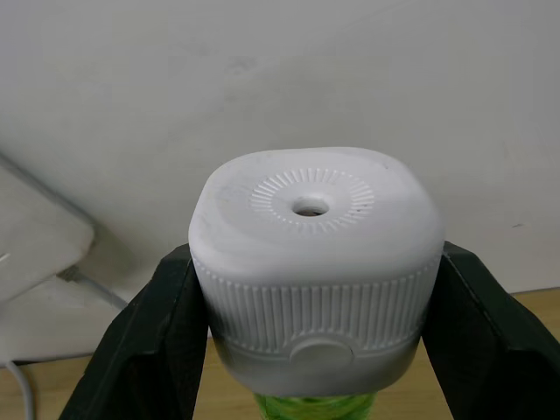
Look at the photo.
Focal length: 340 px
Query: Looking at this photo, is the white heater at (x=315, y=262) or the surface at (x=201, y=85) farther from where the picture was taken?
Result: surface at (x=201, y=85)
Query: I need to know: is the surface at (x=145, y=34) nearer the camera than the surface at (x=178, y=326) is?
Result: no
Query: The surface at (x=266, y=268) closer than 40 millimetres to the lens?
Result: no
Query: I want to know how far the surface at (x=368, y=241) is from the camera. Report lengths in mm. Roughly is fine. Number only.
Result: 65
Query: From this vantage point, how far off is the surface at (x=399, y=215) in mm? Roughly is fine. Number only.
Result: 72
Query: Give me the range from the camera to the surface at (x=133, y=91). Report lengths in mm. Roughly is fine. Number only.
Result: 159
